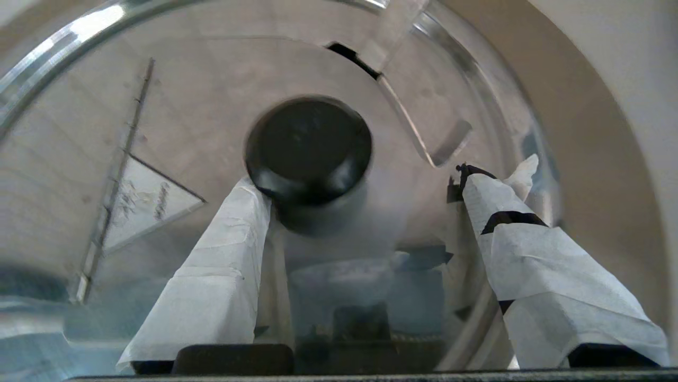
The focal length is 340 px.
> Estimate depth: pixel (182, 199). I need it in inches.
5.6 inches
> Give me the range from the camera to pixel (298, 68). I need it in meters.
0.168 meters
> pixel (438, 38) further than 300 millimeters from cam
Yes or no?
no
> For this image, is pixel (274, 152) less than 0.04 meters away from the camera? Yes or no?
no
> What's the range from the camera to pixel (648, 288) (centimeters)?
12.1 centimeters
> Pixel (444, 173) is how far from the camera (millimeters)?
135 millimeters
